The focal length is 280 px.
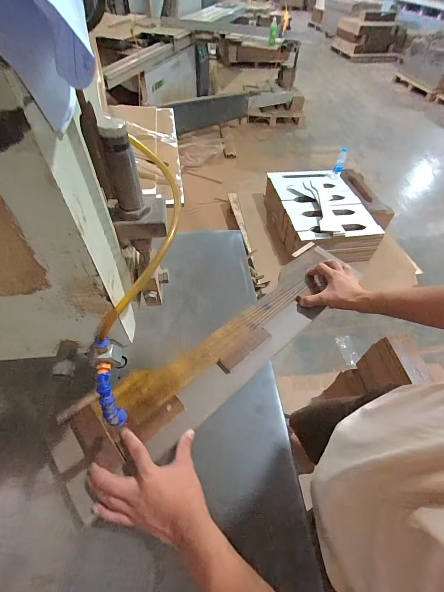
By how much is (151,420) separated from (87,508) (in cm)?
13.2

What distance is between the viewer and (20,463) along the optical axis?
0.423 meters

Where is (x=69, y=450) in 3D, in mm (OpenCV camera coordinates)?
(-231, 234, 421)

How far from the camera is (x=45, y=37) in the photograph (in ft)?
0.434

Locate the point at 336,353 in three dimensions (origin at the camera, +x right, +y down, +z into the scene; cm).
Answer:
(67.5, 33.9, 164.7)

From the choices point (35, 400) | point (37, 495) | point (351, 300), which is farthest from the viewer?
point (351, 300)

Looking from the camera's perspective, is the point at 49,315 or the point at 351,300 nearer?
the point at 49,315

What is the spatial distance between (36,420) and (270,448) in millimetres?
384

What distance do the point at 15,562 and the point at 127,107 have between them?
1.510 metres

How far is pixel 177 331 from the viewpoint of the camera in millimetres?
592

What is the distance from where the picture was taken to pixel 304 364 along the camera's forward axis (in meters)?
1.664

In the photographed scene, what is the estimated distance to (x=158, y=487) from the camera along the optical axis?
367mm

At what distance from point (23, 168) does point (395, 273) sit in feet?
8.200

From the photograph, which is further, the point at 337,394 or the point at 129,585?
the point at 337,394

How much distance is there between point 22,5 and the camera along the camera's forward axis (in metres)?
0.120

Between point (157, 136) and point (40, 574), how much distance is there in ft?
4.105

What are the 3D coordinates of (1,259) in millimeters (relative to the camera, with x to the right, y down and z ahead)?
(-171, -28, 216)

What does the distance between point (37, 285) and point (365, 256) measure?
6.590ft

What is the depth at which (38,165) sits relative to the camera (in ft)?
0.538

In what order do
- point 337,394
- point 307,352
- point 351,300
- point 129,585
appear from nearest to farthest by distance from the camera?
point 129,585 < point 351,300 < point 337,394 < point 307,352

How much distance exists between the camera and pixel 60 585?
0.343m

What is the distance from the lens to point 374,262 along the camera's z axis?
226.2 centimetres

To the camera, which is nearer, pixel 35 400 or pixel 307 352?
pixel 35 400
